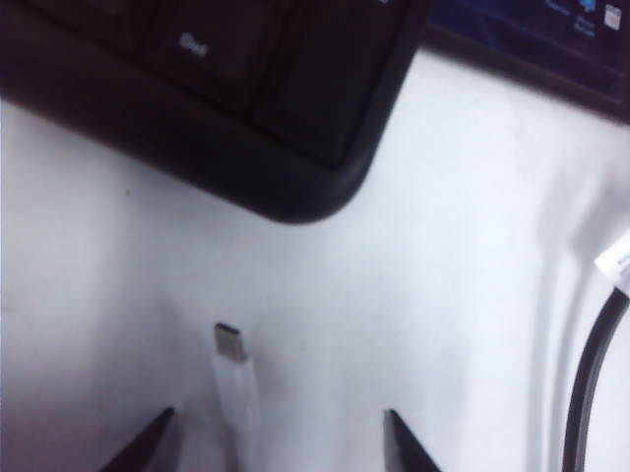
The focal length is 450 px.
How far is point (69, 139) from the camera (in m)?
0.095
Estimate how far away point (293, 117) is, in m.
0.079
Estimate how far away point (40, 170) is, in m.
0.093
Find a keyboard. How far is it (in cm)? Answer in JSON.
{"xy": [257, 109], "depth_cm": 7.6}
